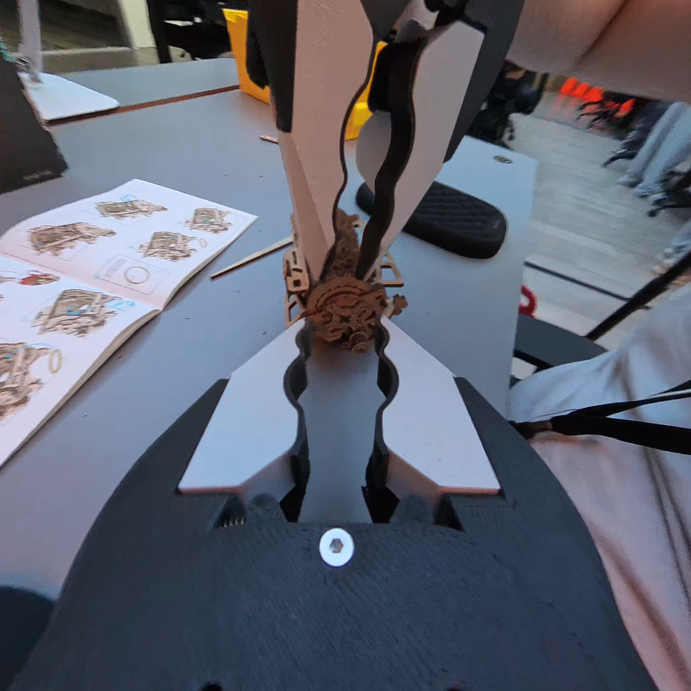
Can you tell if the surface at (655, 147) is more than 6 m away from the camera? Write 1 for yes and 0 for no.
0
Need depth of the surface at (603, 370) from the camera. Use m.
roughly 0.253 m
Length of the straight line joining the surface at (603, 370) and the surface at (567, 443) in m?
roughly 0.085 m
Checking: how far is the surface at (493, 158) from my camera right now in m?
roughly 0.553 m
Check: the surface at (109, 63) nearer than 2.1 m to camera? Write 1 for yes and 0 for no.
0
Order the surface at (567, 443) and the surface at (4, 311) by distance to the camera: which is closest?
the surface at (4, 311)
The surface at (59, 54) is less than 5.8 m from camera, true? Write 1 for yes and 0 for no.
1
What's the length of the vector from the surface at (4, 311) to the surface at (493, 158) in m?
roughly 0.705 m
